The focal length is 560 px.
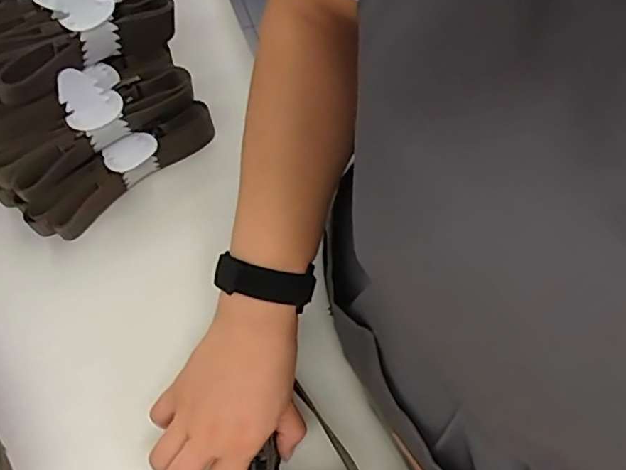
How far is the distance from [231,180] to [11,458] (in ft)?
0.980

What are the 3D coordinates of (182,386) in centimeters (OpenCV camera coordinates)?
(-9.1, 10.5, 38.9)

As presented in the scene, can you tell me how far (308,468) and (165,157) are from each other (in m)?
0.315

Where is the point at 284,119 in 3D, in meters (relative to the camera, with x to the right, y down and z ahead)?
(-0.018, -0.071, 0.341)

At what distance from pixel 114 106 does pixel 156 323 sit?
0.202 meters

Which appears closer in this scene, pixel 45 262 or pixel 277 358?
pixel 277 358

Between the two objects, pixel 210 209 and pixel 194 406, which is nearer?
pixel 194 406

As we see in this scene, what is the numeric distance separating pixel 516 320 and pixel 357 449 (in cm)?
25.0

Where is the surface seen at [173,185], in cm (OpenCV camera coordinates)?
(-13.9, -5.0, 55.4)

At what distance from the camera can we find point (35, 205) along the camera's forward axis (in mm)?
495

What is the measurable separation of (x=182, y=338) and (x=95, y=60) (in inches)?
10.61

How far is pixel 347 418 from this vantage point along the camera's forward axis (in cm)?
43.8

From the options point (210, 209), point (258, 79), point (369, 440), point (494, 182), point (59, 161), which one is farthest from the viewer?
point (210, 209)

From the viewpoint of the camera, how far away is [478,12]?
0.203 metres

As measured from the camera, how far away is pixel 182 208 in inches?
21.29

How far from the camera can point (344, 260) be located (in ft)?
1.268

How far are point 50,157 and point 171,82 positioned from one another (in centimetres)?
12.8

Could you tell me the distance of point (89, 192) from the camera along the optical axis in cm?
51.4

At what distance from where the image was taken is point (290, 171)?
35.0cm

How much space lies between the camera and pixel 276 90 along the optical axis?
13.37 inches

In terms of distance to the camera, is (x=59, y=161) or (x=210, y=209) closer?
(x=59, y=161)

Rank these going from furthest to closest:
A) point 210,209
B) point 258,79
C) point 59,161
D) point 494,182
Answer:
point 210,209 → point 59,161 → point 258,79 → point 494,182

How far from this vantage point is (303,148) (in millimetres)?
347
